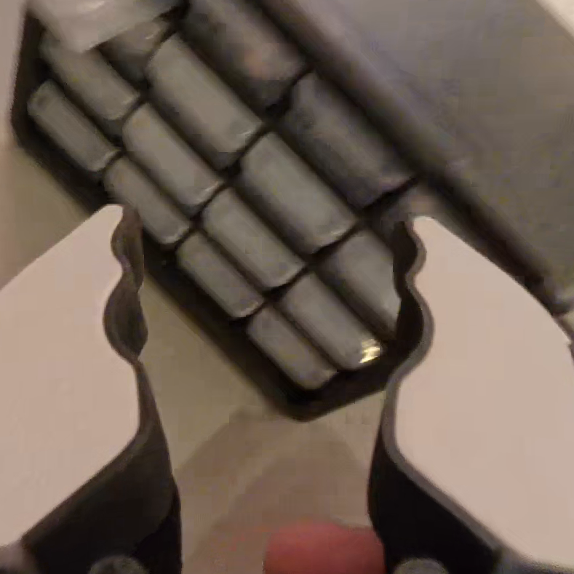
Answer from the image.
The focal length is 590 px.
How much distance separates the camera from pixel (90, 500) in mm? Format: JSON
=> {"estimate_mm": 67}
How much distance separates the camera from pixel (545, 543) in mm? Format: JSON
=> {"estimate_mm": 65}
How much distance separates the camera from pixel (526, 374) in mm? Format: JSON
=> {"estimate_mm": 86}
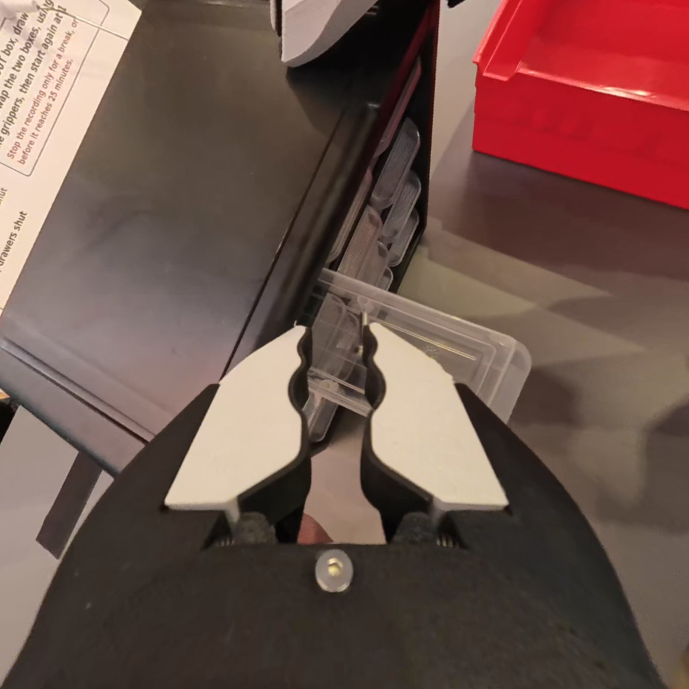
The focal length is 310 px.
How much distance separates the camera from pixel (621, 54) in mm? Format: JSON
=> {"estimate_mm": 323}
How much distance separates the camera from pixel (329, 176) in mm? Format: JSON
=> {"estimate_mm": 135}
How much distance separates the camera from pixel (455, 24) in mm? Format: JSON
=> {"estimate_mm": 374}
